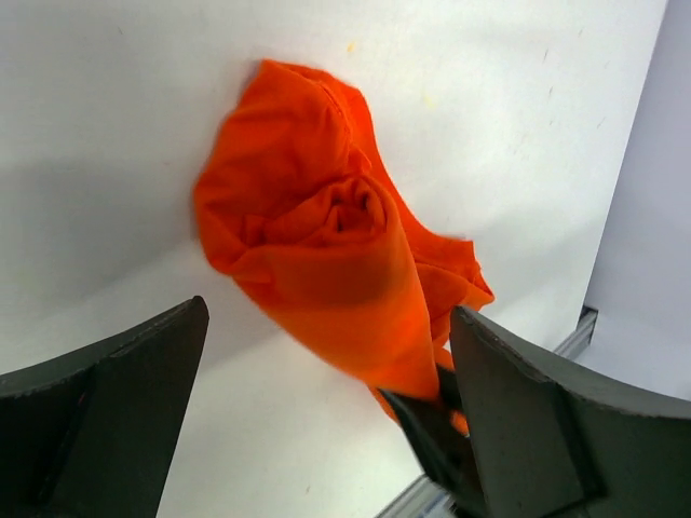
Find the distance between the surface at (246,106) and the plain bright orange cloth t-shirt @ (324,248). (Unit: centimeters) Round it.
~7 cm
which of the surface at (488,454) and the plain bright orange cloth t-shirt @ (324,248) does the camera see from farther away
The plain bright orange cloth t-shirt @ (324,248) is the farther one.
The surface at (619,406) vs the surface at (246,106), which is nearer the lens?
The surface at (619,406), by the look of it.
Compute the depth of the surface at (633,213) in camera coordinates. (Unit: centimeters) Round it.
Estimated at 65 cm.
